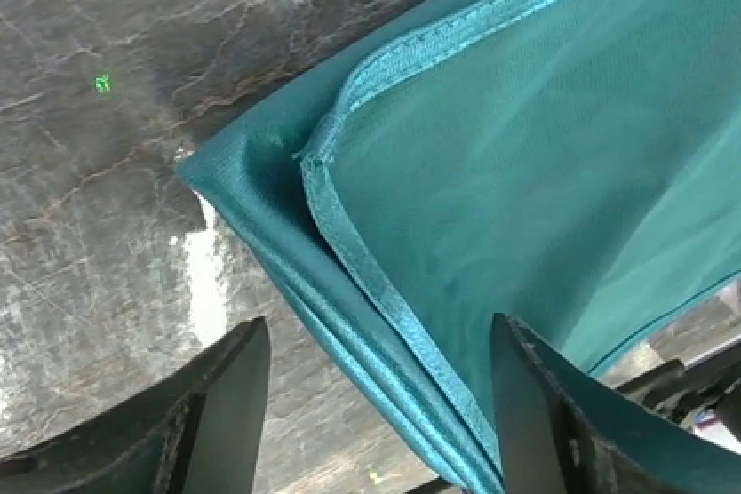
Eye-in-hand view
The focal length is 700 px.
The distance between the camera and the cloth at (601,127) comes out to 19.5 cm.
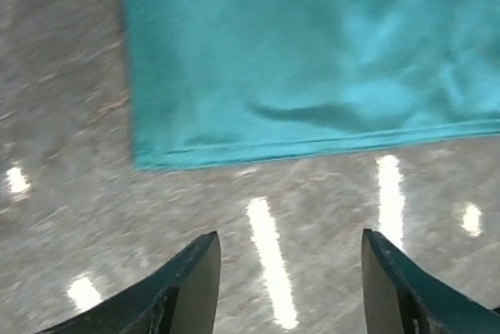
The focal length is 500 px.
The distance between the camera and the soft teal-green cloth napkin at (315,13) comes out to 18.1 cm.
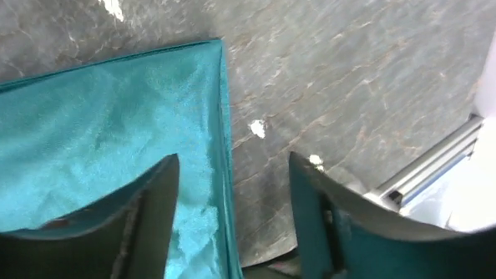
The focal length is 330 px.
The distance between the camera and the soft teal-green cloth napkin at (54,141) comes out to 16.9 cm.
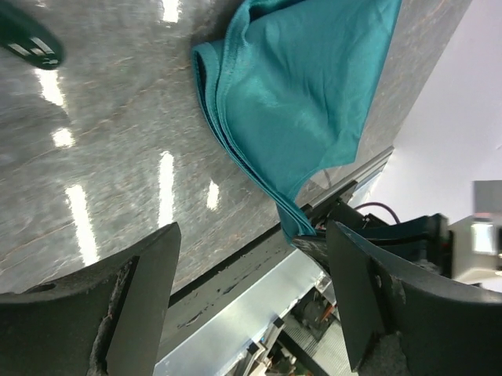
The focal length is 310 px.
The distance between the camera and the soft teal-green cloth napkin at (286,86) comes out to 25.6 cm.
